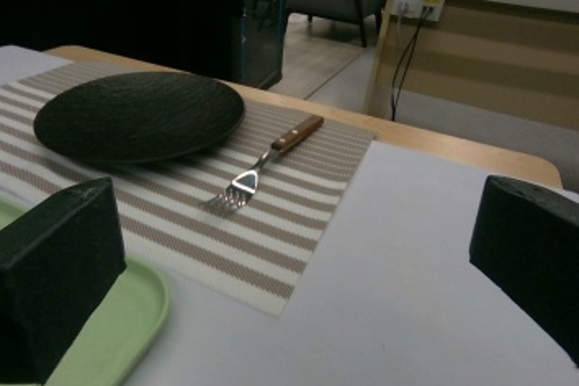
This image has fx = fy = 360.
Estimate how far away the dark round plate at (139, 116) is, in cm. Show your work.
Physical size ≈ 20.3 cm
Opposite edges: (36, 116), (242, 116)
Size in pixels = 242 - 36 = 206 px
Distance from the camera = focal length · physical size / size in pixels = 360 · 20.3 / 206 = 35.5 cm
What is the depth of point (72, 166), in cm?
32.3
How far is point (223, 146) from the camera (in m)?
0.360
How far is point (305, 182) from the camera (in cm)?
32.0
